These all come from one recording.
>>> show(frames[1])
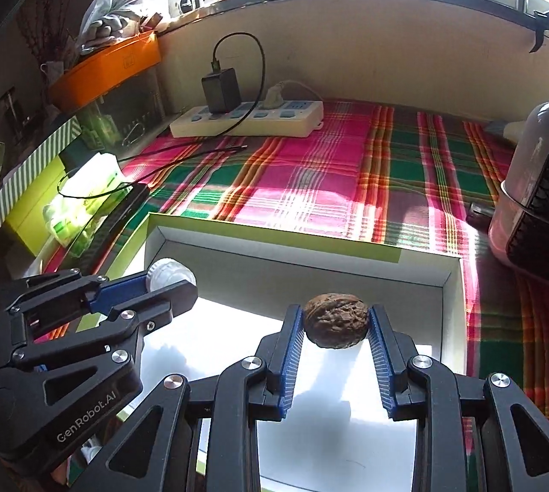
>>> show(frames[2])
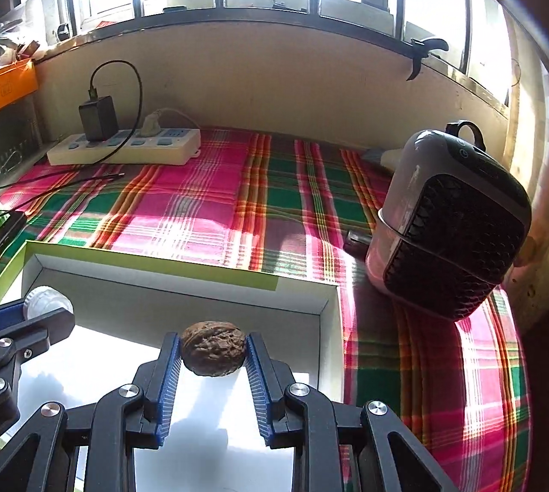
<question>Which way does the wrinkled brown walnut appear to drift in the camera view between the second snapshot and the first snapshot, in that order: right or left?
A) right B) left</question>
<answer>A)</answer>
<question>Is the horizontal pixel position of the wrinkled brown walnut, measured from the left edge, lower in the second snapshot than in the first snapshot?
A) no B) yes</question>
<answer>B)</answer>
